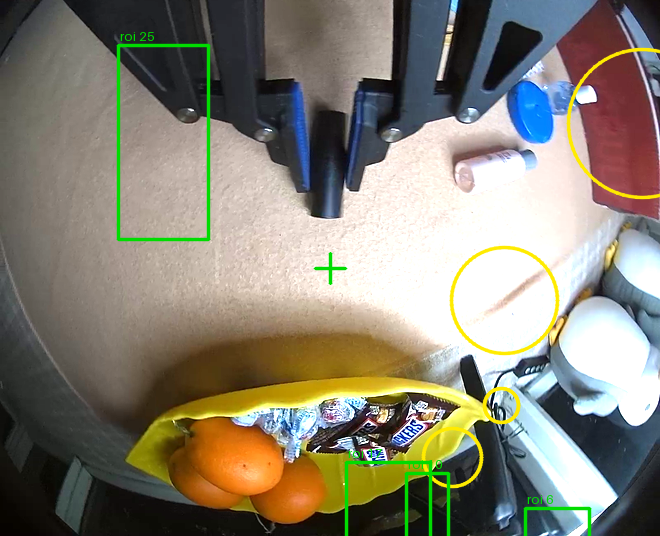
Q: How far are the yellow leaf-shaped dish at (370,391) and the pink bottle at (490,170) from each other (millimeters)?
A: I get 134 millimetres.
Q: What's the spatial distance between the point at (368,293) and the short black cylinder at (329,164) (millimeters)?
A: Just about 78 millimetres.
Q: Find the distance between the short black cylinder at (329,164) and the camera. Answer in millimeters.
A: 115 millimetres from the camera.
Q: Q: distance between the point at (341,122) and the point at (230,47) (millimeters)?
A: Around 77 millimetres, point to point.
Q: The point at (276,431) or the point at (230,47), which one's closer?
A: It looks like the point at (230,47) is nearer.
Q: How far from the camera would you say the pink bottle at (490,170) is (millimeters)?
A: Somewhere near 119 millimetres.
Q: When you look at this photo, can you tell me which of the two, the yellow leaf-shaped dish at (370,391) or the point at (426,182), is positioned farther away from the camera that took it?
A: The point at (426,182) lies farther out.
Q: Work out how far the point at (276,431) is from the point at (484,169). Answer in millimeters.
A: Around 206 millimetres, point to point.
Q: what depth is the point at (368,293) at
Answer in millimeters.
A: About 150 millimetres.
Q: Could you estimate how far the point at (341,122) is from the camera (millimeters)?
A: The depth is 113 millimetres.
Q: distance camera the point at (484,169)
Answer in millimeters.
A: That's 118 millimetres.
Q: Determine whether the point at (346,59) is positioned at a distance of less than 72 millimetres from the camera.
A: no
